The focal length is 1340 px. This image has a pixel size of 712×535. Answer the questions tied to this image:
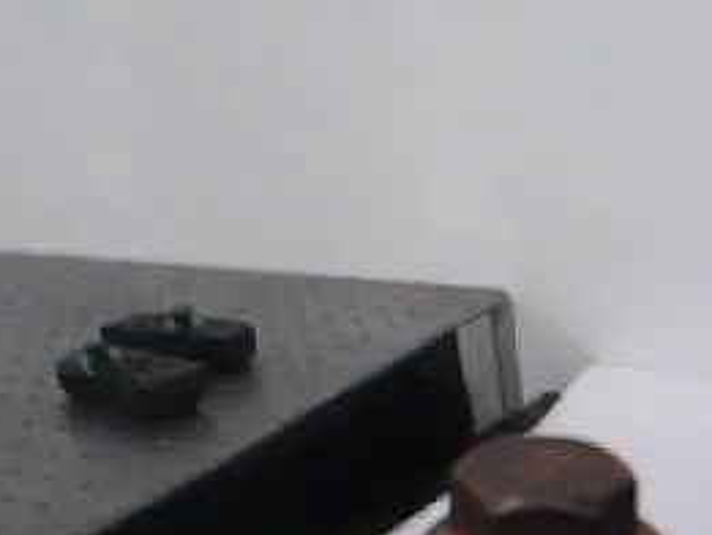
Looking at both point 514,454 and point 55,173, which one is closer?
point 514,454

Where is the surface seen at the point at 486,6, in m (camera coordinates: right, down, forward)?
(0.081, -0.160, 0.828)

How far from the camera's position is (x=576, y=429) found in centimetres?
76.7

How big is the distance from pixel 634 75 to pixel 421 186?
0.580 ft

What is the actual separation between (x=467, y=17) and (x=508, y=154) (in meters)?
0.088

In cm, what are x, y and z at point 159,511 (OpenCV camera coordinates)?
(-8.8, 11.1, 62.9)

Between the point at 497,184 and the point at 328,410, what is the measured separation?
0.213 meters

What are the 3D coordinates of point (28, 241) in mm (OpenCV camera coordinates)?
(-263, -21, 1145)

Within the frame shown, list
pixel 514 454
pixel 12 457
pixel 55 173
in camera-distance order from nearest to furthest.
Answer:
pixel 514 454
pixel 12 457
pixel 55 173

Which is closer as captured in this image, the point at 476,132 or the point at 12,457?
the point at 12,457

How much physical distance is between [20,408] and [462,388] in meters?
0.257

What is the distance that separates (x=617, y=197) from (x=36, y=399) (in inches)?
14.06

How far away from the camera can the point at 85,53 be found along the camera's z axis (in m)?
1.039

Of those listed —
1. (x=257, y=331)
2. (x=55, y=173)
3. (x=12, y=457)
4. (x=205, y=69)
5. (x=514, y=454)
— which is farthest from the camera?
(x=55, y=173)

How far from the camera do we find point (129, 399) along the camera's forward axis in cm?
72.9

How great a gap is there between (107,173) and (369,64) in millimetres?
269

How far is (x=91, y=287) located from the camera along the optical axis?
1013 millimetres

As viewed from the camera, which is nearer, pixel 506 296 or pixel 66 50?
pixel 506 296

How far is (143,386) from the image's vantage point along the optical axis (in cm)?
72.2

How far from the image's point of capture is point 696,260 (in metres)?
0.794

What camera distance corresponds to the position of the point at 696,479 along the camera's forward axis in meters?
0.687

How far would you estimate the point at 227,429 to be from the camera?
2.306 feet

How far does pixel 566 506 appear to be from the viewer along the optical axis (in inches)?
4.06
